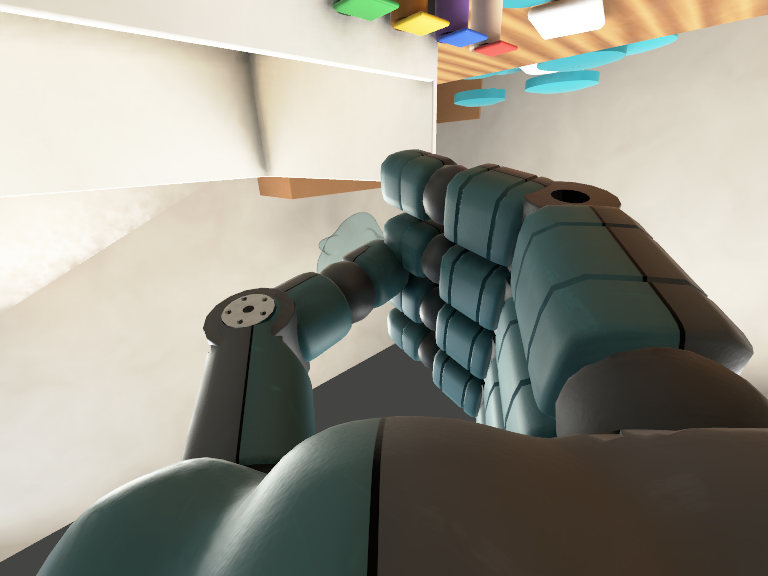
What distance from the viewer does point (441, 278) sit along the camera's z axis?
0.13 metres

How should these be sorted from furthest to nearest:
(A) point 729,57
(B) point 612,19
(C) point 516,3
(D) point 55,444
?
(D) point 55,444
(A) point 729,57
(B) point 612,19
(C) point 516,3

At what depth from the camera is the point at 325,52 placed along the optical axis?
280 millimetres

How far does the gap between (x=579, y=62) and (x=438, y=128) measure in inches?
70.03

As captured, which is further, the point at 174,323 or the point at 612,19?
the point at 174,323

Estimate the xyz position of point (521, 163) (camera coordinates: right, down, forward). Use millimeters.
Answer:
(901, -816, 2184)

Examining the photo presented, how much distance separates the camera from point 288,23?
25.4cm

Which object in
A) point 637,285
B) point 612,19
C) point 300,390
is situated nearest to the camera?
point 637,285

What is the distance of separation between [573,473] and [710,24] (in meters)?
0.99

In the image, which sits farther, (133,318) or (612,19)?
(133,318)

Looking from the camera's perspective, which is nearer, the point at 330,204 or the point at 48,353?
the point at 48,353

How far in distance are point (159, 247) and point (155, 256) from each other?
0.160ft

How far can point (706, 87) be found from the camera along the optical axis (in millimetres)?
1506

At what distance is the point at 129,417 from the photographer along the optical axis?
1757mm

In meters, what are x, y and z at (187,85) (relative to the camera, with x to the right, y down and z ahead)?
(-0.345, -0.356, 0.586)

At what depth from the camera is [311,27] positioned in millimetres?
267

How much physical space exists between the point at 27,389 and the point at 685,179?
3198 mm

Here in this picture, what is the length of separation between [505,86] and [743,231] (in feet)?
4.83

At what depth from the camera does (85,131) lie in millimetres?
513

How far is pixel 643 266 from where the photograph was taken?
61 mm

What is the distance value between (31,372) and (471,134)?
2.77 meters

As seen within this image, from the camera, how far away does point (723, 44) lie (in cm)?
143.5

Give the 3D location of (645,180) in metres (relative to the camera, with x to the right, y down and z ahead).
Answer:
(1.375, -0.565, 1.753)
